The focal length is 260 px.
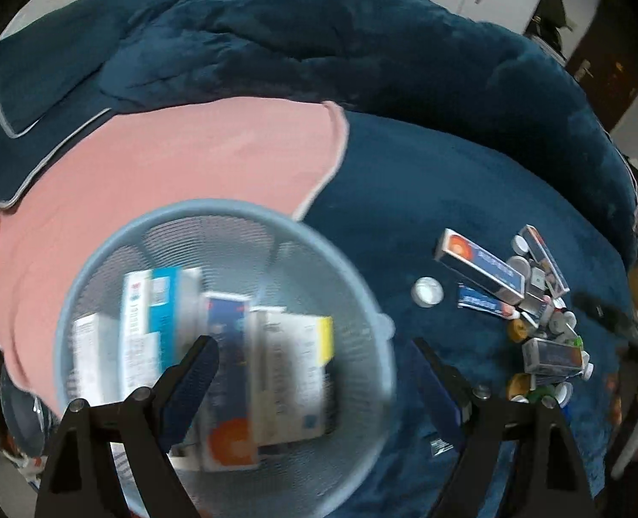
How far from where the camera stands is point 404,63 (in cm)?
33.8

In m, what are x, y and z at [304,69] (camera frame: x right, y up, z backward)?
(-0.024, 0.342, -0.382)

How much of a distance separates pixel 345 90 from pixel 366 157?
16.0 centimetres

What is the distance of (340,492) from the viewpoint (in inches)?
4.71

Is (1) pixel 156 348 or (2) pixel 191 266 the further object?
(2) pixel 191 266

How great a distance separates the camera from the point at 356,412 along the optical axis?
160 mm

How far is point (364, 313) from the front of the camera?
172 mm

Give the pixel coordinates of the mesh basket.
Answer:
(225, 211)

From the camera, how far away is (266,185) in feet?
0.988

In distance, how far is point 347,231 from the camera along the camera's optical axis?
0.287m

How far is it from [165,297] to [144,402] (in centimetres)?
11.2

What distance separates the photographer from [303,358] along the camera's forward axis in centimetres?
18.0

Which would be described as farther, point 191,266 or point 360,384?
point 191,266

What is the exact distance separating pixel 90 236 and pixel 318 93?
0.429m

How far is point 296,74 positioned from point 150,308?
44.4cm

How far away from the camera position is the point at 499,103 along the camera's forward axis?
342mm

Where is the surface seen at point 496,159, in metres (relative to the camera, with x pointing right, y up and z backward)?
(0.373, 0.213, -0.429)

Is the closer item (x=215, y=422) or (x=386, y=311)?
(x=215, y=422)
